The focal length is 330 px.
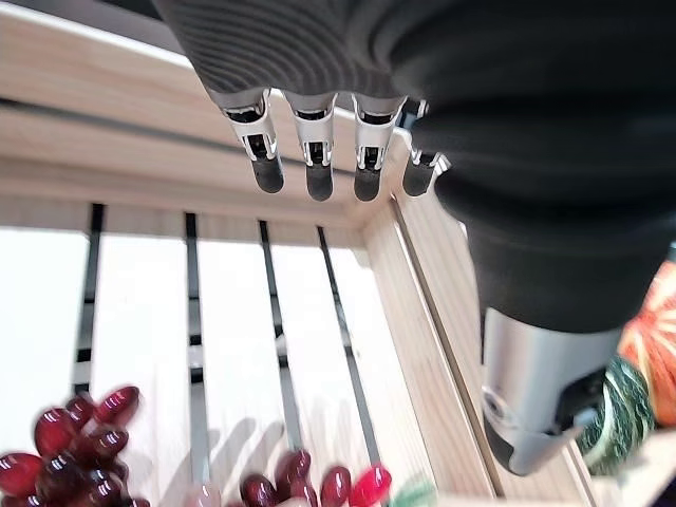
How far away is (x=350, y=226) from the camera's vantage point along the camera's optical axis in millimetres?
428

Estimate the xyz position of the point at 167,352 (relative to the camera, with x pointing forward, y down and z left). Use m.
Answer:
(0.257, 0.061, 0.136)

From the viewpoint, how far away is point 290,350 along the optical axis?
1.020ft

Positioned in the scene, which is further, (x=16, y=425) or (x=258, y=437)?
(x=258, y=437)

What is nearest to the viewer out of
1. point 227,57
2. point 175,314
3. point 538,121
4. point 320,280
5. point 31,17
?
point 538,121

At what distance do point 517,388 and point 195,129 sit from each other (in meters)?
0.293

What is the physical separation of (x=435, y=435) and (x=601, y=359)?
1.012ft

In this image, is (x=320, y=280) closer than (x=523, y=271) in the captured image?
No

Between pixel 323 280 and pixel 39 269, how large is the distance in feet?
0.784

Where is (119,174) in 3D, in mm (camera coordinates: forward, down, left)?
(290, -86, 195)

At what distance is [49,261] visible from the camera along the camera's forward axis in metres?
0.247

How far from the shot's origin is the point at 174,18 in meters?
0.064

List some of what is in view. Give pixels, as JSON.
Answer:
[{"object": "grapes", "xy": [74, 450]}]

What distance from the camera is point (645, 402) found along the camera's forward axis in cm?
32.8

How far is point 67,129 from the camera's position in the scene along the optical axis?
0.812 ft

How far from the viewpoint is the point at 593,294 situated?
56 millimetres

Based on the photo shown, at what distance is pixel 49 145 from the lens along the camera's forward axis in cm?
25.3

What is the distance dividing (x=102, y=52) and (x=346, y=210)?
262 mm
